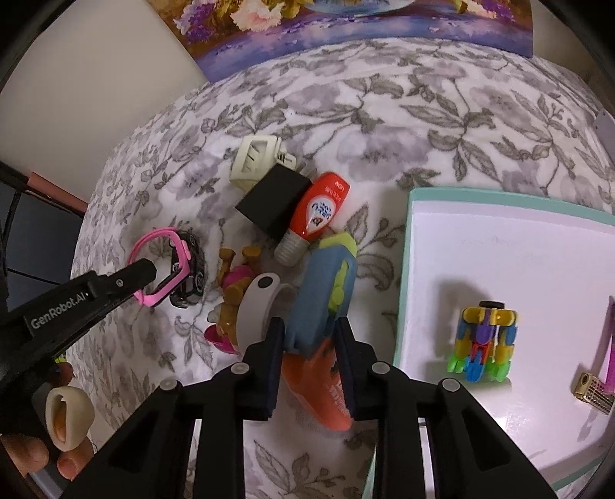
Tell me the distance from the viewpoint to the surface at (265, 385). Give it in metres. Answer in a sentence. The distance from the camera to the surface at (265, 385) is 0.073 metres.
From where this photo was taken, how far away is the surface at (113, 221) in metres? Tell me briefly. The scene depth at the surface at (113, 221) is 0.330 metres.
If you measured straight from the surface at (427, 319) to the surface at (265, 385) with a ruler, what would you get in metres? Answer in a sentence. The surface at (427, 319) and the surface at (265, 385) are 0.108 metres apart.
